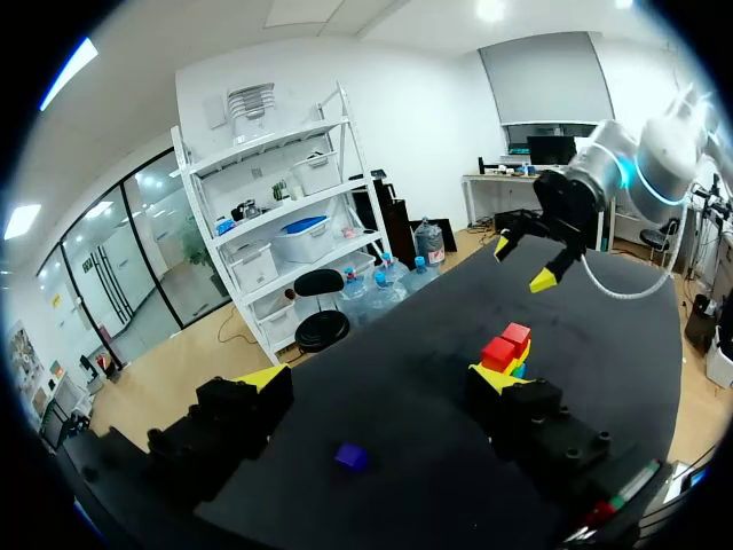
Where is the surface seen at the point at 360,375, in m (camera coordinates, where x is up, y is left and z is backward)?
(-0.176, 0.032, -0.421)

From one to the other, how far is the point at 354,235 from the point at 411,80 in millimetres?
1836

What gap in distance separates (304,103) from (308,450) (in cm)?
213.8

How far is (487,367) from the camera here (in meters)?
0.257

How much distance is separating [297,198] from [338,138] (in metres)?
0.768

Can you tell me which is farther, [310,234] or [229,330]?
[229,330]

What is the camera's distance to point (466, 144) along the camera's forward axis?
8.051 feet

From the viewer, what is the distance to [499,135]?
2.610 meters

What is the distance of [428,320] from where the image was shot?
511mm

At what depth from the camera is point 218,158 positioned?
103.0 cm

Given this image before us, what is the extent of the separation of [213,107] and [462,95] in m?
2.655

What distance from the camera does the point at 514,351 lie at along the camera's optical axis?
0.250 meters

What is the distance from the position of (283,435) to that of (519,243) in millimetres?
849

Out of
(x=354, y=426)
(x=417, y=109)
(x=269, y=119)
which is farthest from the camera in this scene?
(x=417, y=109)

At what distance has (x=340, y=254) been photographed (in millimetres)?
1639

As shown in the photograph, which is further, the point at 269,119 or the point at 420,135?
the point at 420,135

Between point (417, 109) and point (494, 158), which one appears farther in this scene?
point (494, 158)

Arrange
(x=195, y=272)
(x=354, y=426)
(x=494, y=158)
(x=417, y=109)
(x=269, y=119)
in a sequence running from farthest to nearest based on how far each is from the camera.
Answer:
(x=494, y=158), (x=195, y=272), (x=417, y=109), (x=269, y=119), (x=354, y=426)

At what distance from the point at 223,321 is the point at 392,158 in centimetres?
254.8

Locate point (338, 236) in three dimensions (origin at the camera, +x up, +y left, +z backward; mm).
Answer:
(338, 305, -1846)

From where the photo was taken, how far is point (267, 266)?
1.388 metres

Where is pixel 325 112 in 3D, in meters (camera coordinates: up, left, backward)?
(1.368, 0.424, -1.600)

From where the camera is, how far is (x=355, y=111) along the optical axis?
5.811 feet
